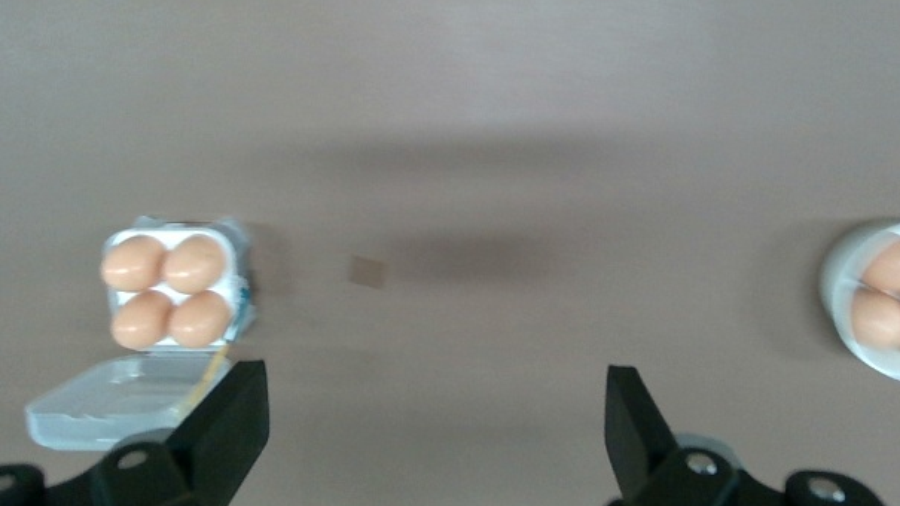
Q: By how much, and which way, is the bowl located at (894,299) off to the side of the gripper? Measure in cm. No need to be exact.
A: 32 cm to the right
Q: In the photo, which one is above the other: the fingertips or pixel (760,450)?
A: the fingertips
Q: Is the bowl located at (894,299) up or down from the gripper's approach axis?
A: down
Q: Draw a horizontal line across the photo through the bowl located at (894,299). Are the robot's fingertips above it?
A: no
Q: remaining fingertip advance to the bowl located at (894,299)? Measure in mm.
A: 243 mm
